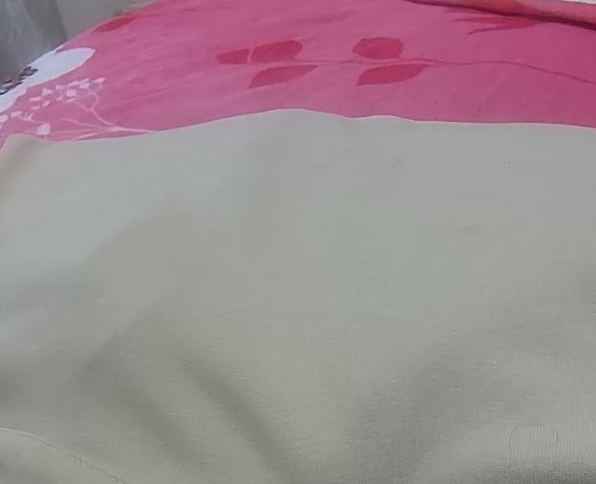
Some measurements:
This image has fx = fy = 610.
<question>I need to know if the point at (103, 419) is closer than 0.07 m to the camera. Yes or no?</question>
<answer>no</answer>
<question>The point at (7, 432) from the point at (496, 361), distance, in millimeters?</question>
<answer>about 148 mm</answer>
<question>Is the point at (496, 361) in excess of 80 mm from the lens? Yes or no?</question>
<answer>yes</answer>
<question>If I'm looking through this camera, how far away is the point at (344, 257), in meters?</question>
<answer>about 0.207 m</answer>
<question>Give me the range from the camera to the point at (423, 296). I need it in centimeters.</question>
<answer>about 18.6 cm</answer>
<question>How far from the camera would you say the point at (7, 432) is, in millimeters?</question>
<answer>about 170 mm</answer>
